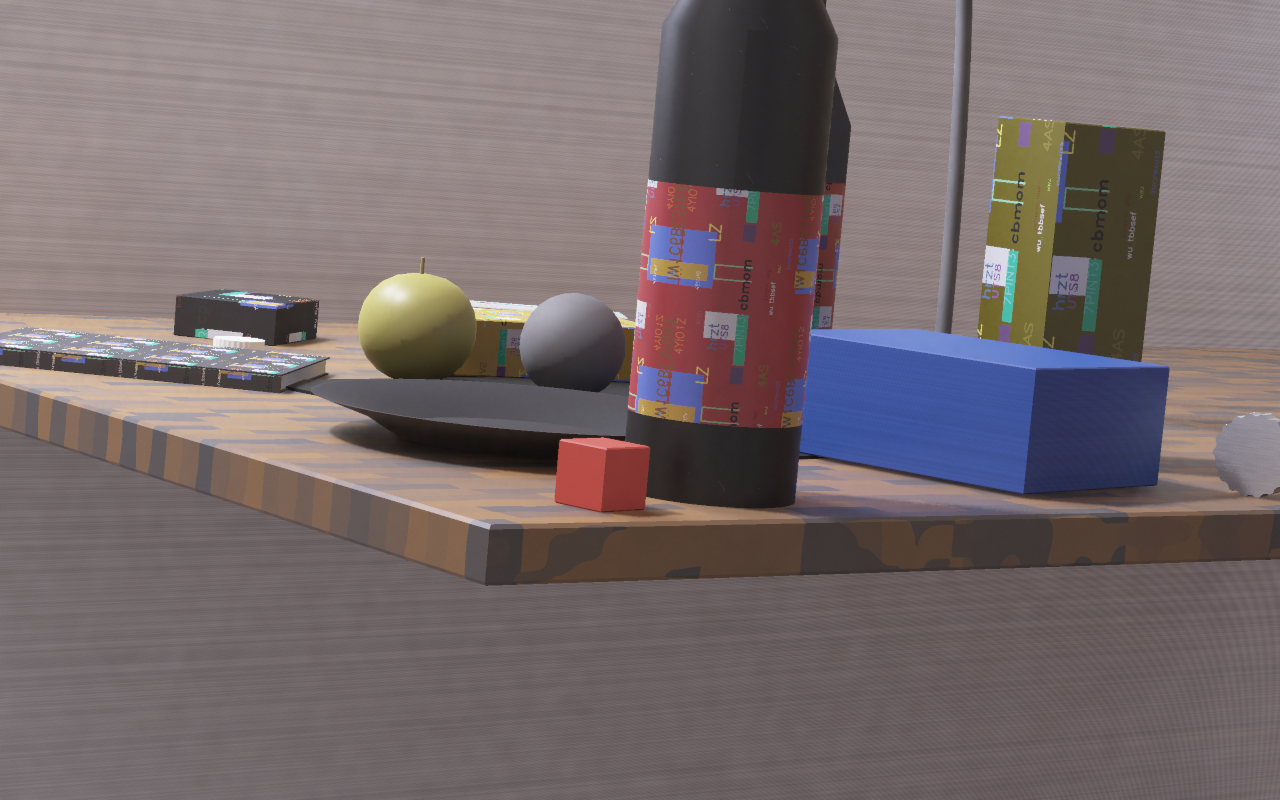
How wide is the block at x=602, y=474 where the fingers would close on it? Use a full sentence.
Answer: The real-world width of the block at x=602, y=474 is close to 4 cm.
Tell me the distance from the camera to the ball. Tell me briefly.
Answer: From the lens, the ball is about 188 cm away.
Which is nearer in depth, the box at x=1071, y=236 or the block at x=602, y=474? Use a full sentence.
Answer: For the box at x=1071, y=236 versus the block at x=602, y=474, closer to the camera is the block.
